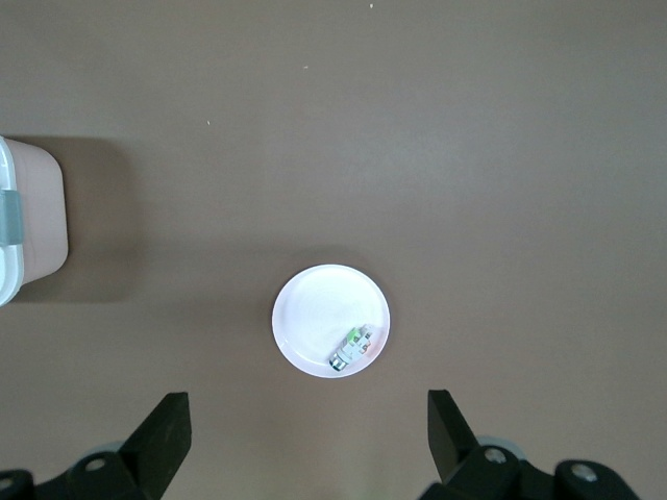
Input: Can you tell whether the plate at x=329, y=299 is broader than 70 mm? True or false?
Output: true
Input: Depth to the plate at x=329, y=299, please. [millimetres] Use a full sentence.
Output: The plate at x=329, y=299 has a depth from the camera of 639 mm.
